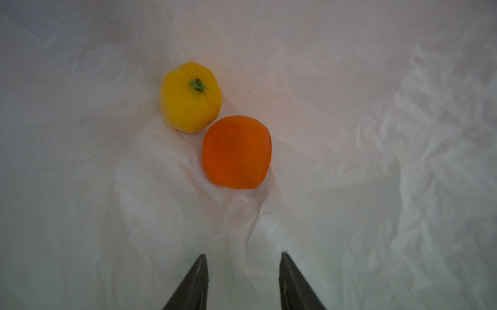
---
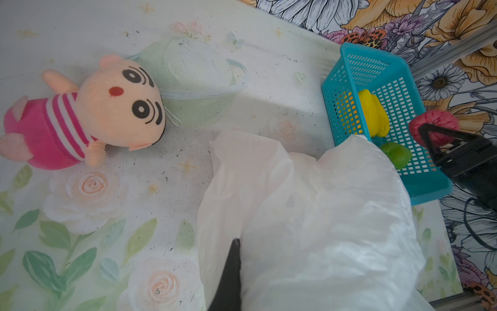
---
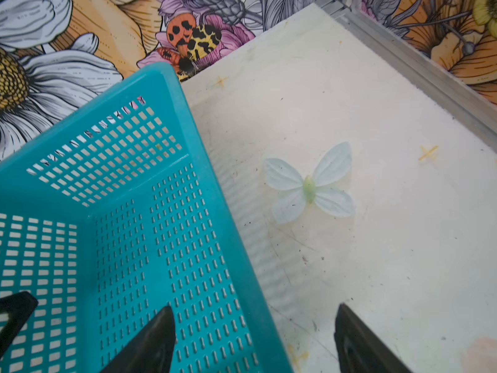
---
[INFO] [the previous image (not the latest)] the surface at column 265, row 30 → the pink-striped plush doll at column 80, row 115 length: 45 centimeters
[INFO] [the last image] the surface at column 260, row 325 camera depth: 11 centimeters
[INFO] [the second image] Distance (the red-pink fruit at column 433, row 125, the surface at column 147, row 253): 53 centimeters
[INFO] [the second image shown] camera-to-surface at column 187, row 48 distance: 37 centimeters
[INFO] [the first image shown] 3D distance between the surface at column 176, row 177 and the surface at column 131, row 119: 7 centimeters
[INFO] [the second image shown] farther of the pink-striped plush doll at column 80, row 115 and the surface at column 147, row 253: the surface at column 147, row 253
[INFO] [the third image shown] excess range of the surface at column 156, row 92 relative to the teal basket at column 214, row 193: 10 centimeters
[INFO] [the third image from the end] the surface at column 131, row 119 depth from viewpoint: 18 centimeters
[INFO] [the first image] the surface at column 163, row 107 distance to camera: 18 centimeters
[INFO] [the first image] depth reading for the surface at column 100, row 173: 15 centimeters
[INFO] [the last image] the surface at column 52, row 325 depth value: 22 centimeters
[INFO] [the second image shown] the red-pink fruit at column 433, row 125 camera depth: 32 centimeters
